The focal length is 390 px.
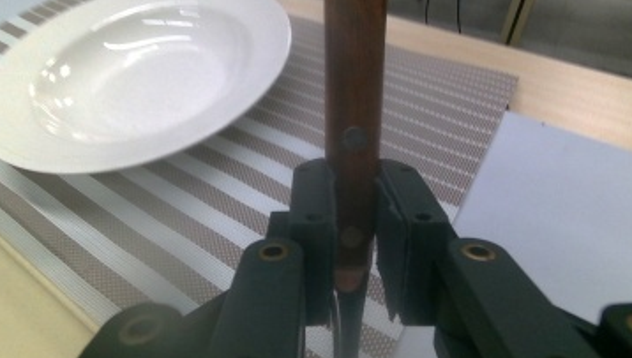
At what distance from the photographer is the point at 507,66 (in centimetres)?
30.1

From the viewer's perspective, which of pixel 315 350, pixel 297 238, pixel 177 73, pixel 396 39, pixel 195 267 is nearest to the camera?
pixel 297 238

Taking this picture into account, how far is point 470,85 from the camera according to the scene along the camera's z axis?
27.3 centimetres

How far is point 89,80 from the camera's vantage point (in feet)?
0.950

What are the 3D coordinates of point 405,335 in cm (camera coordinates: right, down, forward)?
(3.9, 6.9, 16.9)

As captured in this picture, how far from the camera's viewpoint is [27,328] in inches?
7.11

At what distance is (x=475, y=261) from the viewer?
2.49 inches

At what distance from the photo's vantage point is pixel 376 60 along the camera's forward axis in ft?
0.261

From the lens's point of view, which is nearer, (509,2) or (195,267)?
(195,267)

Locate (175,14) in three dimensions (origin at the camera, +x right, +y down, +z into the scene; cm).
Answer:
(-11.6, -13.7, 31.5)

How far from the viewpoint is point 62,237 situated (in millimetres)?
214

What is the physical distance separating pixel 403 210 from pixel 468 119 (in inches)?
7.76

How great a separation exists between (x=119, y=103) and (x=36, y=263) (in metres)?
0.124

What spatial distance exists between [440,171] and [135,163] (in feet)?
0.546

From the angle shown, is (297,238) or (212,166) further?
(212,166)

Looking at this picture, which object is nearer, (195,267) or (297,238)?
(297,238)

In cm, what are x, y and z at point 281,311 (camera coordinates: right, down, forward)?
(-0.5, 1.9, 5.4)

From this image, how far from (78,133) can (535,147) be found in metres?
0.284

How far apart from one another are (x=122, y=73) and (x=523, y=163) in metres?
0.290

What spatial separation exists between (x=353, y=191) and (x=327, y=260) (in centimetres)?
2.0

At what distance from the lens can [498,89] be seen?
0.270m

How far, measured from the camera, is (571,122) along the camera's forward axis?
256 millimetres

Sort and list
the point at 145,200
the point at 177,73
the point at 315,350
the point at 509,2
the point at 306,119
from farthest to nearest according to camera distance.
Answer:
the point at 509,2 → the point at 177,73 → the point at 306,119 → the point at 145,200 → the point at 315,350
